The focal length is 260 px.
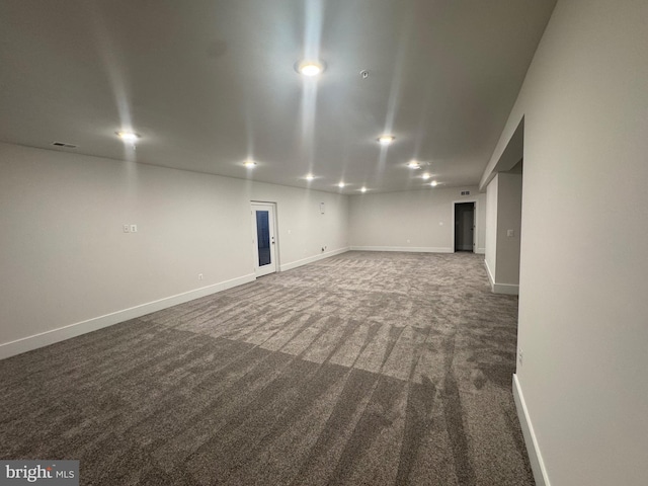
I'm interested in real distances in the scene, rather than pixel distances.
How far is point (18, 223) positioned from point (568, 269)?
5209 millimetres

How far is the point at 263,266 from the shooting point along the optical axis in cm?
716

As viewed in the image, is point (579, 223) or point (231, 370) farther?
point (231, 370)

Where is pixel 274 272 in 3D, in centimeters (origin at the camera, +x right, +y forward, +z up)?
(-140, 748, -85)

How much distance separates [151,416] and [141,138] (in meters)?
2.90

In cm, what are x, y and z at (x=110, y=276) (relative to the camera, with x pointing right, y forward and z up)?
(-326, 403, -52)

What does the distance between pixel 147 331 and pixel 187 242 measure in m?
1.90

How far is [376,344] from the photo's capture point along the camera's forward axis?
3086 mm

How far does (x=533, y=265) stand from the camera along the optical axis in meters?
1.75

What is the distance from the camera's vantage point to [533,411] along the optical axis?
1.66 metres

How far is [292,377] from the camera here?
251cm

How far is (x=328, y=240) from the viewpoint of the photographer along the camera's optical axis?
10.1 meters

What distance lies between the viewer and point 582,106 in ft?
3.38

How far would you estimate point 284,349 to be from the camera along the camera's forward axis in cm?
304

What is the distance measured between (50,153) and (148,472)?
3.98 m

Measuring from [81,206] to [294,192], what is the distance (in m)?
5.15

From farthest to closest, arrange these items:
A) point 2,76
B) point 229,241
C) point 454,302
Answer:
point 229,241, point 454,302, point 2,76

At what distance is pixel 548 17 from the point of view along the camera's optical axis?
135cm

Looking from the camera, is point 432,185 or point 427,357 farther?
point 432,185

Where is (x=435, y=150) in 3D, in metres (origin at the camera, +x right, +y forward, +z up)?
(1.73, 4.06, 1.43)

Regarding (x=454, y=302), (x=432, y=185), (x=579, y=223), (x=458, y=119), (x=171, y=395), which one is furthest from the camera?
(x=432, y=185)

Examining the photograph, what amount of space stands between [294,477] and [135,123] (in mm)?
3280

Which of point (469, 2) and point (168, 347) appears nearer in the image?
point (469, 2)
